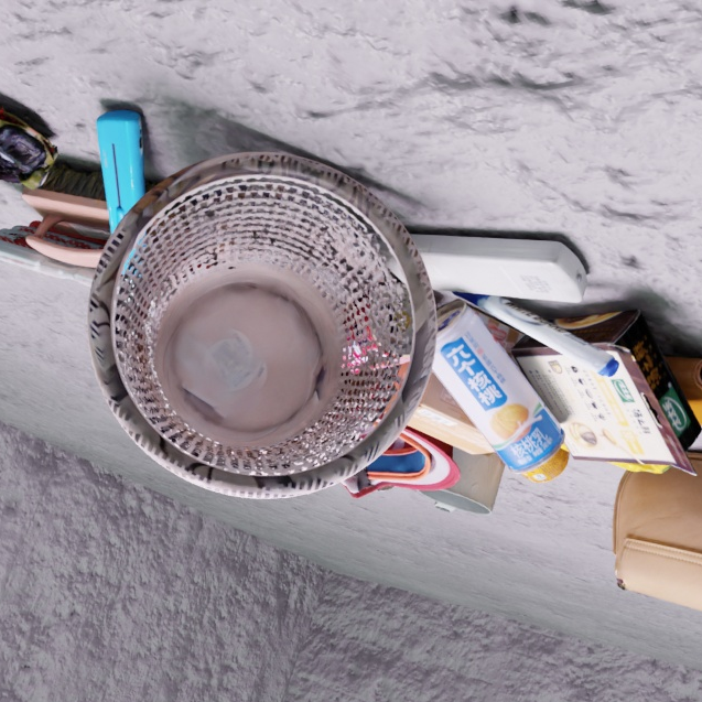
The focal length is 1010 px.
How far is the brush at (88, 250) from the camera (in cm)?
81.7
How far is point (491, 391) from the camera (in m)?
0.744
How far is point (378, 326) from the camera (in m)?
0.808
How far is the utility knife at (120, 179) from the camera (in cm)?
76.1
